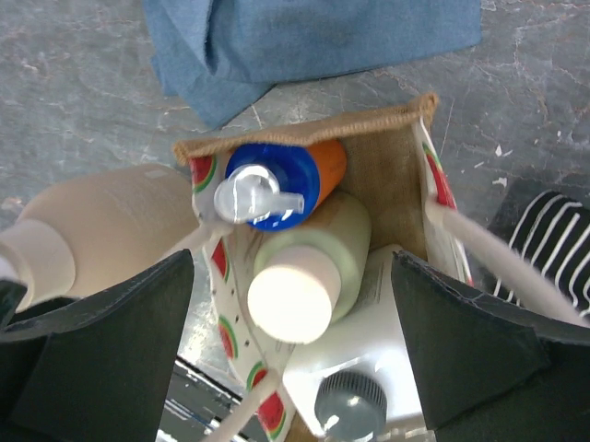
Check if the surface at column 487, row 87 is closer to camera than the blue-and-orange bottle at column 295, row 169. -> No.
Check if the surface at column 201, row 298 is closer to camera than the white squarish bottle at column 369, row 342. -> No.
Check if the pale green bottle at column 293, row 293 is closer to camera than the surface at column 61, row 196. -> Yes.
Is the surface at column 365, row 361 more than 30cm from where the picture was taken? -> No.
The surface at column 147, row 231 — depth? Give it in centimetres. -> 25
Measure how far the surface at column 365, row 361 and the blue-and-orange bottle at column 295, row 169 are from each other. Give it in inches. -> 4
